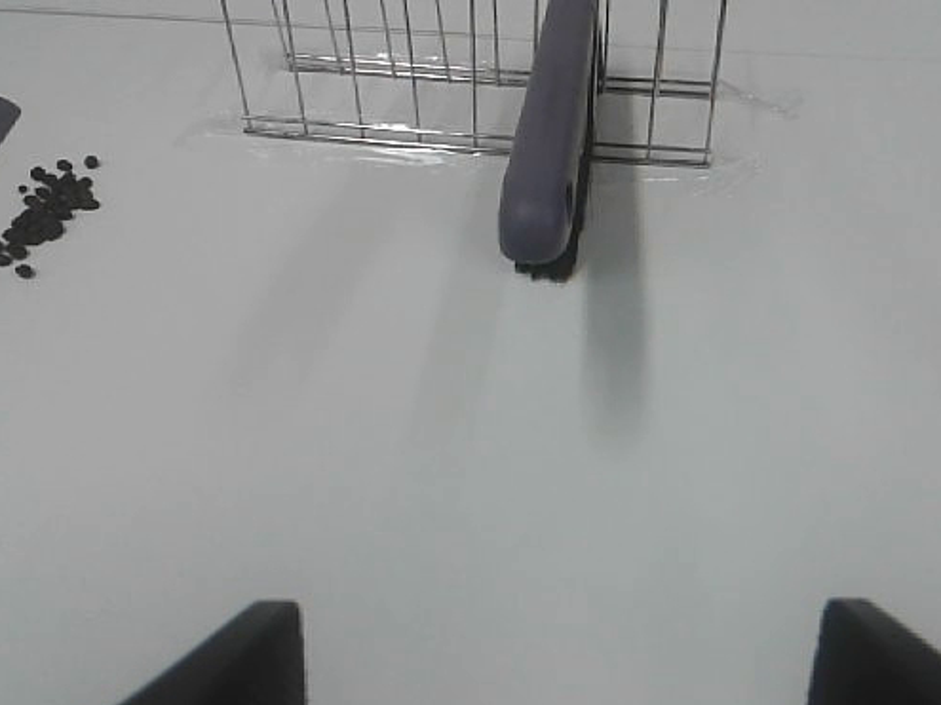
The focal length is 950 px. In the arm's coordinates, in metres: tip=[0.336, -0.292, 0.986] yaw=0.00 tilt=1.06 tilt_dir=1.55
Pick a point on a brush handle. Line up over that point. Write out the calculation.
Brush handle: pixel (548, 171)
Where the gripper would land: below the picture
Offset right in the picture ≈ 0.006 m
Offset up in the picture ≈ 0.258 m
Picture right, in the arm's axes = (cos(yaw), sin(yaw)) = (cos(0.00), sin(0.00)) = (1.000, 0.000)
Picture up, in the arm's axes = (-sin(yaw), cos(yaw)) = (0.000, 1.000)
Move = offset right * picture right + offset up * picture up = 0.006 * (1.000, 0.000) + 0.258 * (0.000, 1.000) = (0.006, 0.258) m
Target = tip + move = (0.336, -0.292) + (0.006, 0.258) = (0.342, -0.034) m
Length of the move = sqrt(0.006^2 + 0.258^2) = 0.258 m
Lined up before moving (within 0.02 m)? 0.258 >= 0.02, so no
